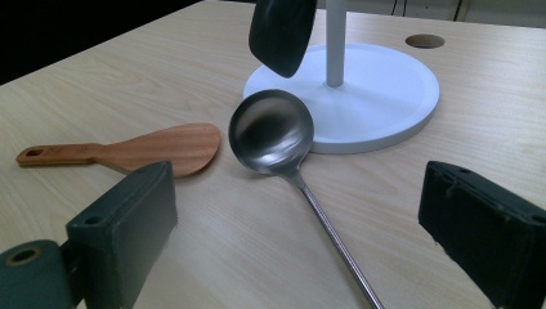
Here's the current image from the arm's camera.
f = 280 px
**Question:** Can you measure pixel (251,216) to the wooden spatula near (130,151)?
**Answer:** 147mm

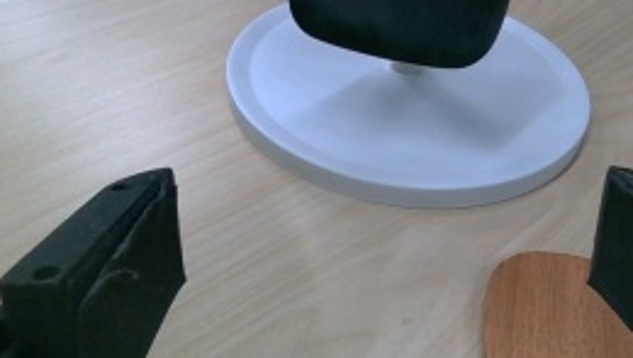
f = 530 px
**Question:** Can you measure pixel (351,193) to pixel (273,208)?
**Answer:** 36mm

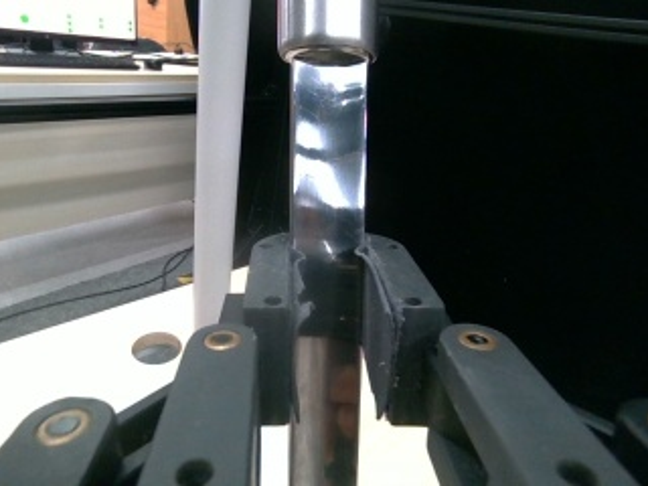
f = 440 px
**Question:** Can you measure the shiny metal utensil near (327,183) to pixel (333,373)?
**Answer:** 40mm

